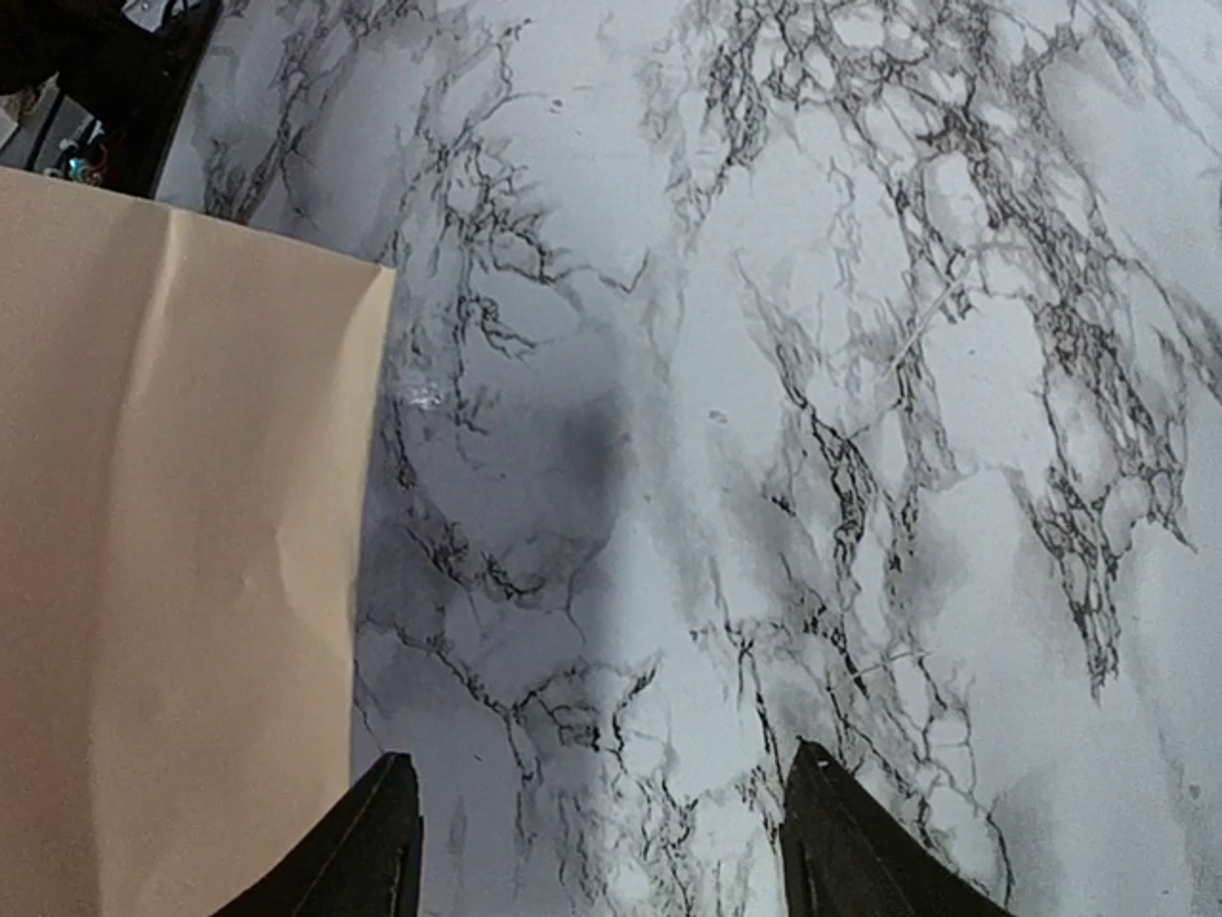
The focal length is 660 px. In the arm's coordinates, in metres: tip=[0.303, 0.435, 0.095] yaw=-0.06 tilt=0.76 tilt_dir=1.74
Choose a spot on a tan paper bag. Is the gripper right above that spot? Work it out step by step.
Tan paper bag: at (188, 358)
Spot straight below the gripper: (665, 723)
Gap right in the image: about -0.079 m
Gap up in the image: about 0.074 m
Image right, in the arm's axes = (cos(yaw), sin(yaw)) = (cos(-0.06), sin(-0.06)) = (0.998, -0.060)
Image up, in the arm's axes = (-sin(yaw), cos(yaw)) = (0.060, 0.998)
Move = gap right * image right + gap up * image up = -0.079 * (0.998, -0.060) + 0.074 * (0.060, 0.998) = (-0.074, 0.079) m
Goal = tip + move = (0.303, 0.435) + (-0.074, 0.079) = (0.229, 0.514) m
Distance to move = sqrt((-0.074)^2 + 0.079^2) = 0.108 m
Lined up (within 0.02 m)? 0.108 >= 0.02, so no
